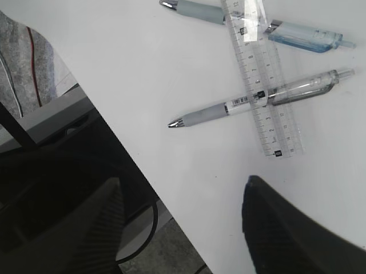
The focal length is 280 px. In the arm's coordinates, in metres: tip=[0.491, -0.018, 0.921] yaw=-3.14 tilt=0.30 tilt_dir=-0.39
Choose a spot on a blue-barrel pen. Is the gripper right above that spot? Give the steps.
Blue-barrel pen: pixel (303, 36)
Spot straight below the gripper: (219, 113)
Offset right in the picture ≈ 0.058 m
Offset up in the picture ≈ 0.061 m
Picture right, in the arm's axes = (cos(yaw), sin(yaw)) = (cos(-3.14), sin(-3.14)) = (-1.000, -0.002)
Picture up, in the arm's axes = (-sin(yaw), cos(yaw)) = (0.002, -1.000)
Move = offset right * picture right + offset up * picture up = 0.058 * (-1.000, -0.002) + 0.061 * (0.002, -1.000) = (-0.058, -0.061) m
New position = tip + move = (0.491, -0.018) + (-0.058, -0.061) = (0.433, -0.079) m
Length of the move = sqrt((-0.058)^2 + (-0.061)^2) = 0.084 m
Lined up (within 0.02 m)? 0.084 >= 0.02, so no
